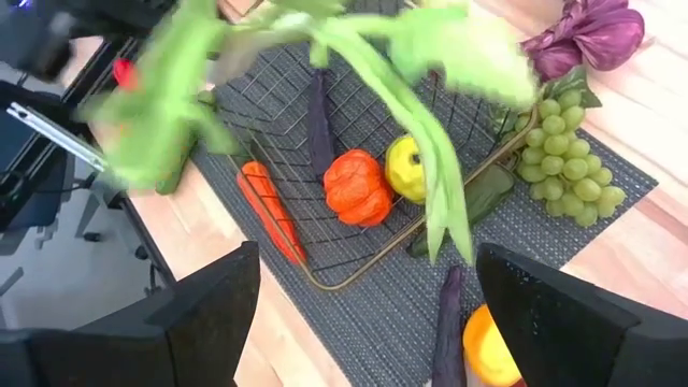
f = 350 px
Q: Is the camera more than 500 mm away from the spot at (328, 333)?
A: No
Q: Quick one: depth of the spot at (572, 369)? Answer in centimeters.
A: Approx. 7.0 cm
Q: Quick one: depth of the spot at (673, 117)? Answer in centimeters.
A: Approx. 31.7 cm
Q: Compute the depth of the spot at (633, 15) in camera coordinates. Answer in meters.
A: Approx. 0.284 m
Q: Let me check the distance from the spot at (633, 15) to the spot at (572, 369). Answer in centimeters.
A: Approx. 34.3 cm
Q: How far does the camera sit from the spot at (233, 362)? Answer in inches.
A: Approx. 3.4 in
